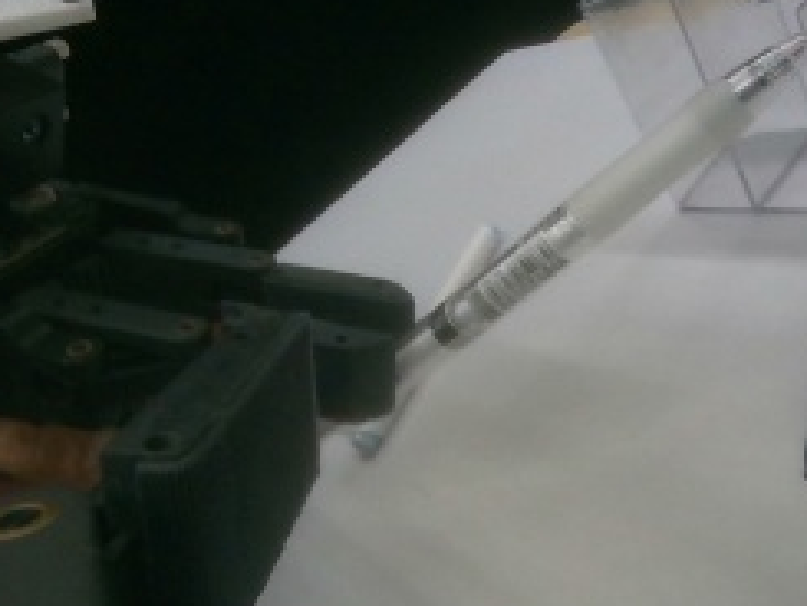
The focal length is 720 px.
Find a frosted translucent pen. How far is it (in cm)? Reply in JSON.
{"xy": [709, 123], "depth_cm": 13.7}
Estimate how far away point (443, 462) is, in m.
0.27
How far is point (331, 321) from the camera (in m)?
0.19
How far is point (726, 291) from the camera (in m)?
0.27
